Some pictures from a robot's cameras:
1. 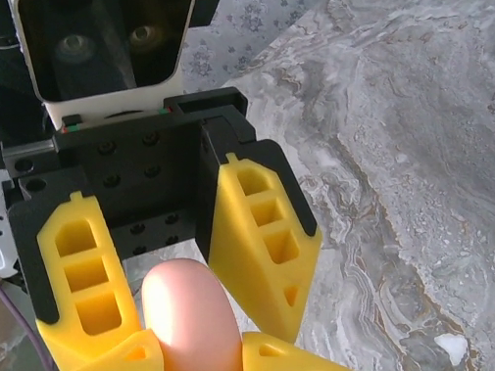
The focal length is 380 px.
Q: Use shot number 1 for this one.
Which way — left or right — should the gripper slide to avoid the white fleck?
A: left
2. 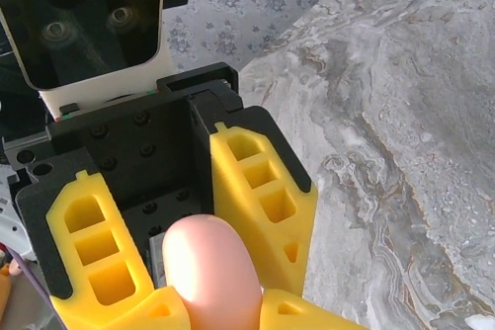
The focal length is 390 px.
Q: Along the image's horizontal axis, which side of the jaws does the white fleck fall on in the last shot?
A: right
